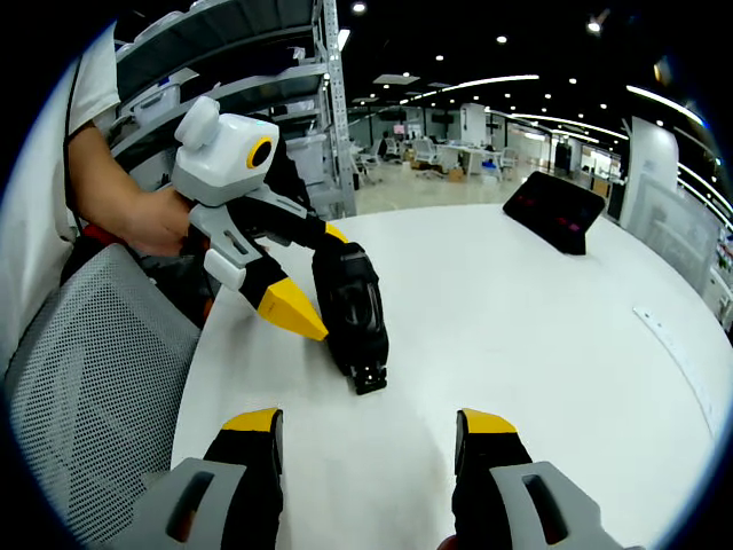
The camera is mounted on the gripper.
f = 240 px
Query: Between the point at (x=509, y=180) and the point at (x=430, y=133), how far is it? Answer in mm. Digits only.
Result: 2309
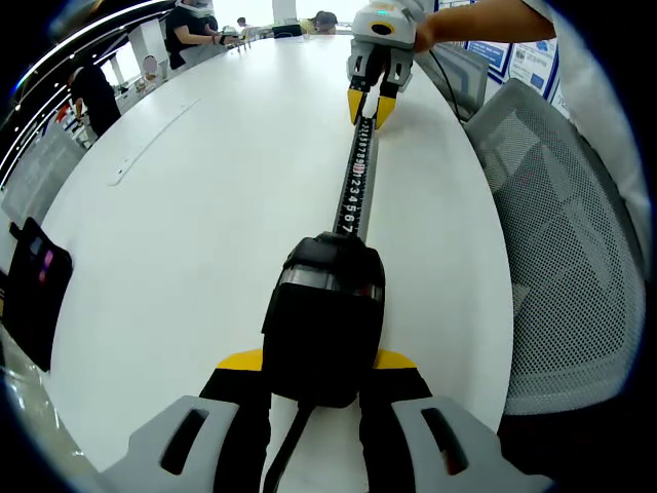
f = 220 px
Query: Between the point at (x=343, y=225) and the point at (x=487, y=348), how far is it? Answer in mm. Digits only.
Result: 180
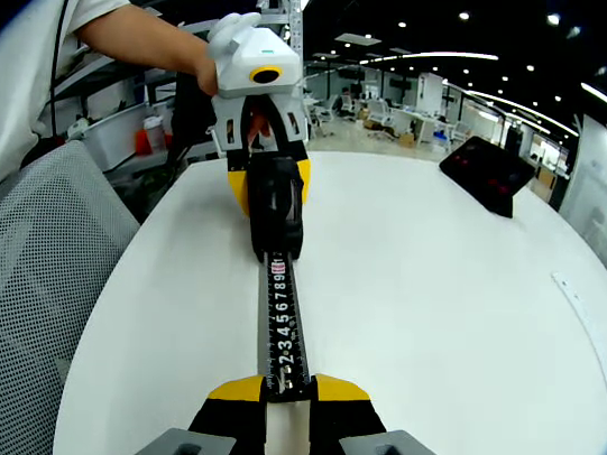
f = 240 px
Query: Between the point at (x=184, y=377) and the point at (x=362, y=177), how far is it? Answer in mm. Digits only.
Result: 384
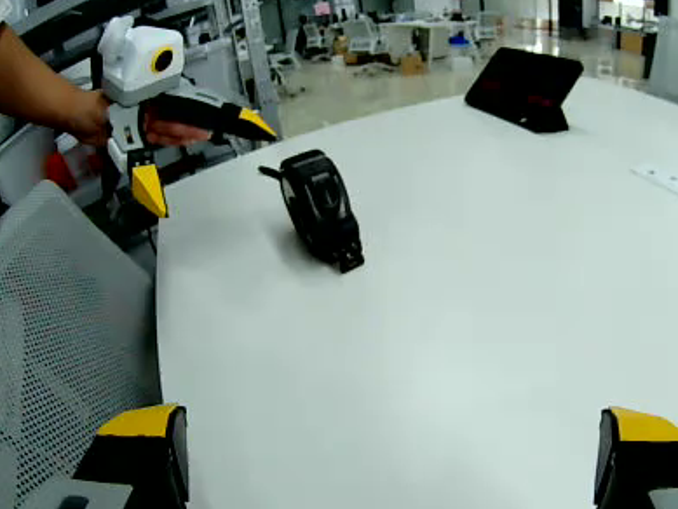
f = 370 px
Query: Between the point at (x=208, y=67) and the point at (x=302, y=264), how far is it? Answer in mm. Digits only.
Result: 1090
